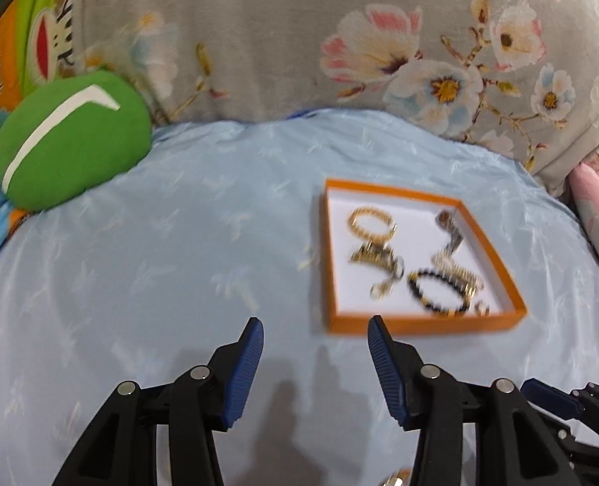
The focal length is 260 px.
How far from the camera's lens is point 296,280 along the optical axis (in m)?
0.239

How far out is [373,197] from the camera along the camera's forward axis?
0.340 m

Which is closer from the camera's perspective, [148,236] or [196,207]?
[148,236]

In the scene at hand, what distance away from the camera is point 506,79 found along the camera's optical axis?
0.345m

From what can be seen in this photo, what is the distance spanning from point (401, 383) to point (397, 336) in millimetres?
141

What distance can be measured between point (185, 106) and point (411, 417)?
582mm

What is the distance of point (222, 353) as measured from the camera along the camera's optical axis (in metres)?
0.087

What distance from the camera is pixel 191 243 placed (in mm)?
264

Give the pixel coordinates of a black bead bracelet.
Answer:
(438, 292)

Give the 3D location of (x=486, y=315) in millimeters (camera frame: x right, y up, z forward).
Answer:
(162, -63, 180)

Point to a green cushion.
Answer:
(71, 141)

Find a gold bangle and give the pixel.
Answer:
(372, 224)

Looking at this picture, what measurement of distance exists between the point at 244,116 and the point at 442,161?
1.305 ft

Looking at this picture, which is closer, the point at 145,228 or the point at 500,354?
the point at 500,354

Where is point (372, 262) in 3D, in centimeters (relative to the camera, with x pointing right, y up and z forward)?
(7.4, -1.9, 25.8)

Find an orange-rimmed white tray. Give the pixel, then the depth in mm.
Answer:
[419, 320], 181 mm

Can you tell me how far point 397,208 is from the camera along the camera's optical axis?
34.6 cm

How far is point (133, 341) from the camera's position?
0.566 ft

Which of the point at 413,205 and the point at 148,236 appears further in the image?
the point at 413,205

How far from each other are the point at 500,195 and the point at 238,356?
0.529 meters

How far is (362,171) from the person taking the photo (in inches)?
16.15
